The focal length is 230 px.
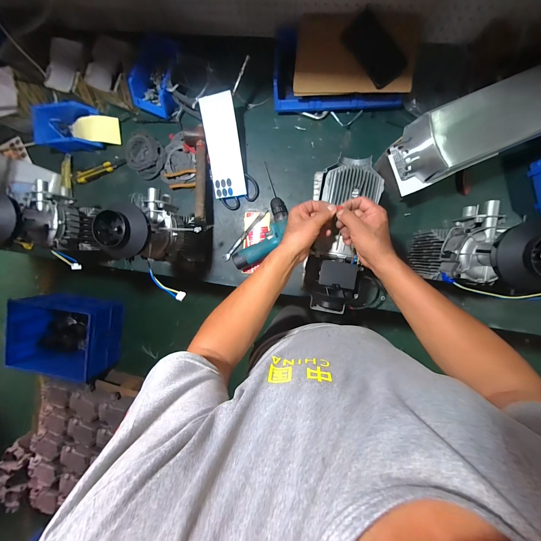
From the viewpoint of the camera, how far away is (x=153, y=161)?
75.1cm

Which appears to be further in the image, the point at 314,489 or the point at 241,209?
the point at 241,209

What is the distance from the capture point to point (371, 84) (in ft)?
1.930

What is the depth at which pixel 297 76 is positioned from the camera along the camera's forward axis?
61.4 cm

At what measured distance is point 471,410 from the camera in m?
0.205

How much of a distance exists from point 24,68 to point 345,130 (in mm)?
991

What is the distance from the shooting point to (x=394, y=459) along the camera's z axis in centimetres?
16.2

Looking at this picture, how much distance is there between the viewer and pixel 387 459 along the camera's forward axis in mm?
161

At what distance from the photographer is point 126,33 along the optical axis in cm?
66.1

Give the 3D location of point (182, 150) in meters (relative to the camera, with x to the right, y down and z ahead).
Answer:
(-0.272, -0.370, 0.722)

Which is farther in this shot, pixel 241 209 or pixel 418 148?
pixel 241 209

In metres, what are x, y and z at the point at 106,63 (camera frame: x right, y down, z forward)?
(-0.481, -0.607, 0.685)

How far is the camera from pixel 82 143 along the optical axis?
2.403 feet

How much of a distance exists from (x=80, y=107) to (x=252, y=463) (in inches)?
40.36

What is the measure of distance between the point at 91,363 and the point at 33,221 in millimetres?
1202

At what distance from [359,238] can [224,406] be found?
0.336m

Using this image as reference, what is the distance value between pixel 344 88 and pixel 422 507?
785mm

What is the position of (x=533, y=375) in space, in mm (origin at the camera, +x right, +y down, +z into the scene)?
(329, 132, 292)

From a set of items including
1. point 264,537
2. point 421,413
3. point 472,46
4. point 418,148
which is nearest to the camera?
point 264,537

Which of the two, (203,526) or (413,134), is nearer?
(203,526)

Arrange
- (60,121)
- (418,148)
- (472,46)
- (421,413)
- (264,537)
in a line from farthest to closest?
(60,121) → (472,46) → (418,148) → (421,413) → (264,537)

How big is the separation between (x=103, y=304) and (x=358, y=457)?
65.40 inches

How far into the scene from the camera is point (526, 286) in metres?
0.379
